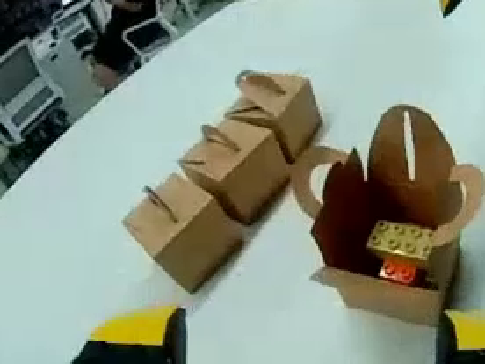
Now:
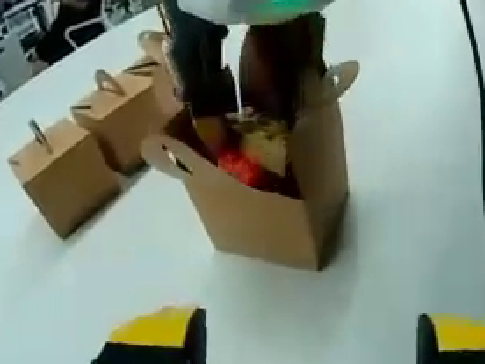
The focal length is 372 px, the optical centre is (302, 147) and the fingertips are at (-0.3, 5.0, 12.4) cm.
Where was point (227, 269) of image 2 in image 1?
[354, 324]
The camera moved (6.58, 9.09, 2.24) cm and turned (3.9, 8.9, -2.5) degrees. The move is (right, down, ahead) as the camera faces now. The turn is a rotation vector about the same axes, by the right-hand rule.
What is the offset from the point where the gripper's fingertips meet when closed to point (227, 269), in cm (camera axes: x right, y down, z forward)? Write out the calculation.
Same point in image 1: (354, 324)
Lens distortion: too large to triangulate
Depth by eye ≈ 29.4 cm
Right of the camera ≈ -6.2 cm
Down from the camera ≈ 10.2 cm
From the fingertips = (right, down, depth) - fingertips = (-6.2, 10.2, 29.4) - (-0.3, 5.0, 12.4) = (-5.9, 5.2, 17.0) cm
Between the fingers? no
